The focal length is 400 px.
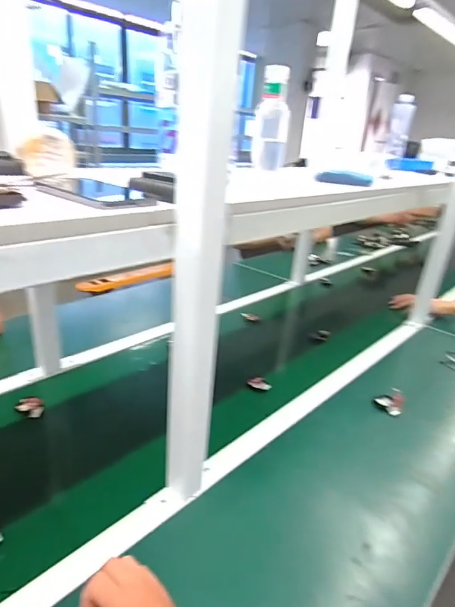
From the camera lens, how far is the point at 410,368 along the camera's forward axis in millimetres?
951

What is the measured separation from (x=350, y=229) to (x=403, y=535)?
206.2 centimetres

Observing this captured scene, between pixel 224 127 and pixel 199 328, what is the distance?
0.21 meters

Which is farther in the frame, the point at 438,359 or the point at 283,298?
the point at 283,298

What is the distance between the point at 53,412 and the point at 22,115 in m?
0.55

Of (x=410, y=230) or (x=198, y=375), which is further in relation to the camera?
(x=410, y=230)

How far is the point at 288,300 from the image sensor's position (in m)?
1.46

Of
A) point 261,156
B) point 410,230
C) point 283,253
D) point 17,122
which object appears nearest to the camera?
point 17,122

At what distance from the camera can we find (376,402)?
31.84 inches

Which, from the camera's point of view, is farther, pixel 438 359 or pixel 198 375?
pixel 438 359

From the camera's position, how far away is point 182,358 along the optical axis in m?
0.48

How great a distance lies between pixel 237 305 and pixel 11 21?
37.50 inches

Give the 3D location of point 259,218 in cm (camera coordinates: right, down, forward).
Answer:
(10.8, -28.6, 138.0)

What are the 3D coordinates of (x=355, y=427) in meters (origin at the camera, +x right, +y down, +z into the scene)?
(0.245, 0.240, 0.766)

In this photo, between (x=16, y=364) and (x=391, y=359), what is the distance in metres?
0.93

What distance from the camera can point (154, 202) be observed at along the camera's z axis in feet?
1.42

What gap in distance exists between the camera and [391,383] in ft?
2.88

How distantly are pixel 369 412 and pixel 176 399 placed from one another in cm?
45.9

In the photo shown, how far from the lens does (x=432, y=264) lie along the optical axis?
112.8cm

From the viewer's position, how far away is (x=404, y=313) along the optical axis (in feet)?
4.12

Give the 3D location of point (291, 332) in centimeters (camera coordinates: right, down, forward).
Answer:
(23.3, 11.0, 147.5)

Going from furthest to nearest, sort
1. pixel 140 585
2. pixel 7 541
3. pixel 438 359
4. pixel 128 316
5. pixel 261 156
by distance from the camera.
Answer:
pixel 128 316
pixel 438 359
pixel 261 156
pixel 7 541
pixel 140 585

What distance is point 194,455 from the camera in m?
0.54
